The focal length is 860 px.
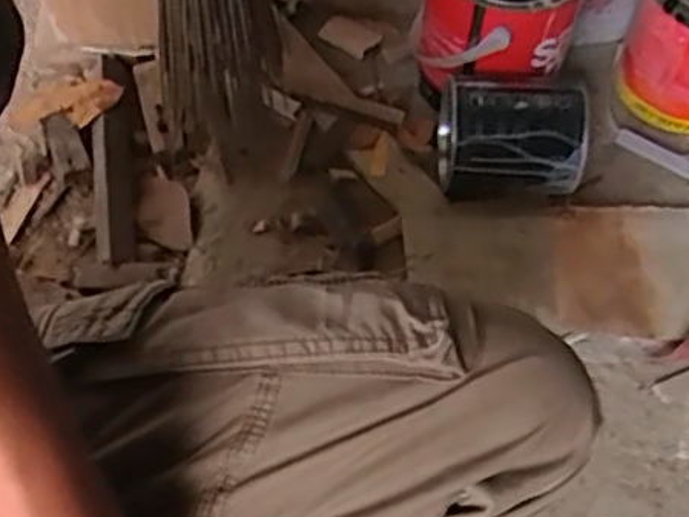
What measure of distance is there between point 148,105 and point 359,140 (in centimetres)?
25.6

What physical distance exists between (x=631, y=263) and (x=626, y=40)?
0.861ft

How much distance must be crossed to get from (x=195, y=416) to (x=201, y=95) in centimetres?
50.7

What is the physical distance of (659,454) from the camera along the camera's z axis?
704 millimetres

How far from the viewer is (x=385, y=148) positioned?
887 millimetres

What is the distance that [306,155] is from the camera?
875 millimetres

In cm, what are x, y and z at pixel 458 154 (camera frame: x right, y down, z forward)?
(10.5, -9.2, 79.1)

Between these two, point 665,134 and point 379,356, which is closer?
point 379,356

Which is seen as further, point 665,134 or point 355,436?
point 665,134

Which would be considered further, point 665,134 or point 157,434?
point 665,134

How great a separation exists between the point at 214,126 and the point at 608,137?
401 mm

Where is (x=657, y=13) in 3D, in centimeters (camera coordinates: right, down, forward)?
(30.0, -23.1, 83.4)

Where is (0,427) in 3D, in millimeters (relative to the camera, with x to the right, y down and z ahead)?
(-110, 55, 281)

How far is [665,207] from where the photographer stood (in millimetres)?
850

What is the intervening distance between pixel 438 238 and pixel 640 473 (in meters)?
0.291

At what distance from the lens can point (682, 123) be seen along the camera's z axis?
2.976 ft

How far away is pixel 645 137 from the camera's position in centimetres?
91.7

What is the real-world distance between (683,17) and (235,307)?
0.588 meters

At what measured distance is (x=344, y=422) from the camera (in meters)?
0.389

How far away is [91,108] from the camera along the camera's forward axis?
3.026ft

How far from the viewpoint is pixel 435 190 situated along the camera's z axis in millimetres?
857
